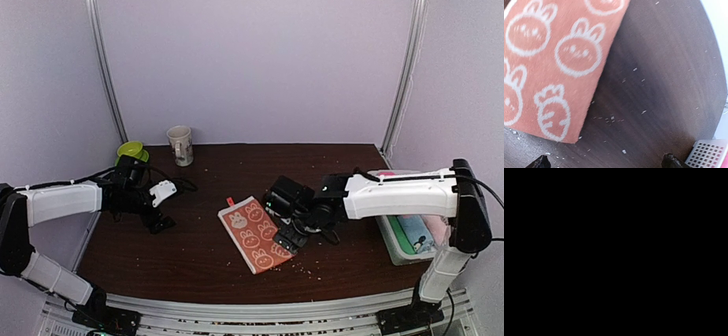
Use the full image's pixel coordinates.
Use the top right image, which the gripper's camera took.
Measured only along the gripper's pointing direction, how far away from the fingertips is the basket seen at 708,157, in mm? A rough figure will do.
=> 82mm
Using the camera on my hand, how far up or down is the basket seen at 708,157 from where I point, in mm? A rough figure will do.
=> down: 144mm
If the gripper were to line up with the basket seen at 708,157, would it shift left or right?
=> right
